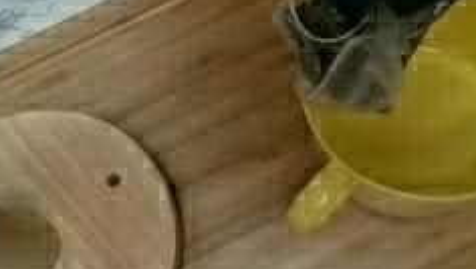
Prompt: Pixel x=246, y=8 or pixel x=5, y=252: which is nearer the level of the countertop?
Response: pixel x=246, y=8

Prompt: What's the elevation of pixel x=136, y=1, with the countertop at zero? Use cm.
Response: 1.9cm

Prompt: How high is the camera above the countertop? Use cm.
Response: 33.7cm

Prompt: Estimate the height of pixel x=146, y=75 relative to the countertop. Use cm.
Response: 1.8cm

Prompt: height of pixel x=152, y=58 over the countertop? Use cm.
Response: 1.8cm

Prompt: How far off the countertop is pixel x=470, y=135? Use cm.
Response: 2.8cm

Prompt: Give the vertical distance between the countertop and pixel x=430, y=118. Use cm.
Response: 2.7cm

